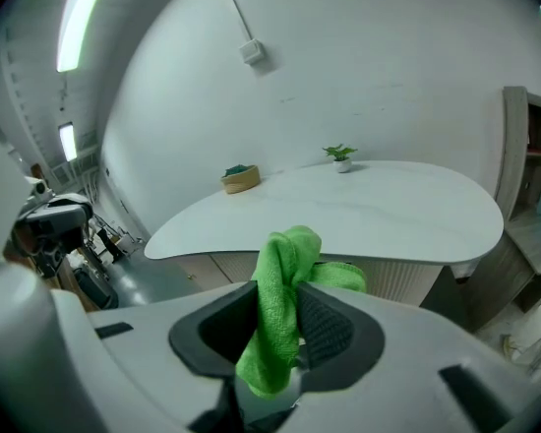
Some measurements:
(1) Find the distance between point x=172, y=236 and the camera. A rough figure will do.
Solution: Depth: 51cm.
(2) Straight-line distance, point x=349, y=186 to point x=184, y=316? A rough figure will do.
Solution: roughly 43cm
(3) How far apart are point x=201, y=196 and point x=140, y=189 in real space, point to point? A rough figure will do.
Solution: They're about 139cm apart.
